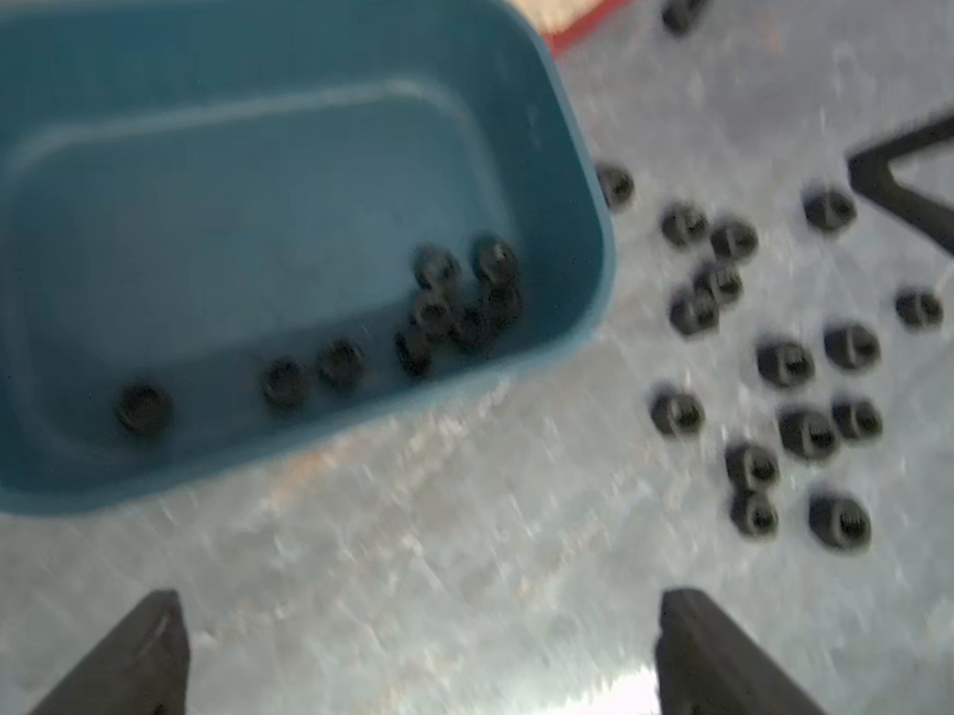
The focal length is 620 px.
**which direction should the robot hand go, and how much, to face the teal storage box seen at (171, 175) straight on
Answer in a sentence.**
In the wrist camera view, aligning the jaws with the teal storage box takes a move of 10.7 cm to the left and 0.0 cm up.

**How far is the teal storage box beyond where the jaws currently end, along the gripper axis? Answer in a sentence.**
The approach-axis offset between the TCP and the teal storage box is 20.0 cm.

